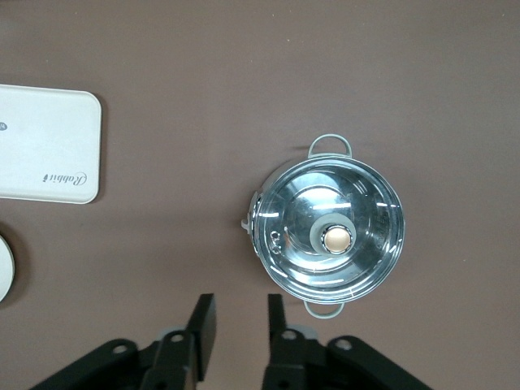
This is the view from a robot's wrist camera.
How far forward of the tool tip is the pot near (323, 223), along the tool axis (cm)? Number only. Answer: 29.3
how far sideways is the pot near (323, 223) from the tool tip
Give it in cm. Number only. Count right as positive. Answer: 10.3
